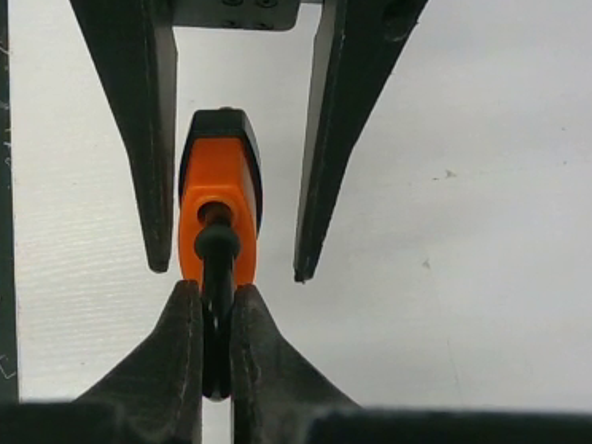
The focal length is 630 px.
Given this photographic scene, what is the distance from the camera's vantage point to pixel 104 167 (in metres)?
0.368

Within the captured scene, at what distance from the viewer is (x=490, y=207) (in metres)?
0.392

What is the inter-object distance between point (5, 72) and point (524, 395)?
14.55 inches

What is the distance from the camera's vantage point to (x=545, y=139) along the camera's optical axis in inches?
16.27

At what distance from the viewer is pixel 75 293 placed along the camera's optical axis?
34.1 centimetres

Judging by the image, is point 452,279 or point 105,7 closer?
point 105,7

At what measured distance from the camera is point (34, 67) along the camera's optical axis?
0.384 meters

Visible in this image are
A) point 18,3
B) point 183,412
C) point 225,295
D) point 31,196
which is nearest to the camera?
point 183,412

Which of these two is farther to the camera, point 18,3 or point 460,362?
point 18,3

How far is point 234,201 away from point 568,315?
0.947ft

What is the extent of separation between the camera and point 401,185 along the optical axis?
389 mm

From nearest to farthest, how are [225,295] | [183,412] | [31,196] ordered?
1. [183,412]
2. [225,295]
3. [31,196]

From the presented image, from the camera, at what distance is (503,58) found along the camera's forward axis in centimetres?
43.0

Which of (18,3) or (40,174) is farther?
(18,3)

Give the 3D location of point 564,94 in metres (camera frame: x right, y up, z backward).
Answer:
(0.174, 0.083, -0.427)

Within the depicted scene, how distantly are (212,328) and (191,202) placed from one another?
0.142ft

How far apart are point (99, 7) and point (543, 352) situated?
32.0 centimetres

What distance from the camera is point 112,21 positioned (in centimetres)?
13.4

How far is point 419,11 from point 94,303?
0.863ft

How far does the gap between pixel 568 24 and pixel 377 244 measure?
214mm

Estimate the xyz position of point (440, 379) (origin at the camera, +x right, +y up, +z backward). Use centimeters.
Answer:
(7.8, -8.7, -35.3)

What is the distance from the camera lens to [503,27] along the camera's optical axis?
43.9 centimetres

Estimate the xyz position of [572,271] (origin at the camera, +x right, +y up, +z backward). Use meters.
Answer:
(0.161, -0.029, -0.386)
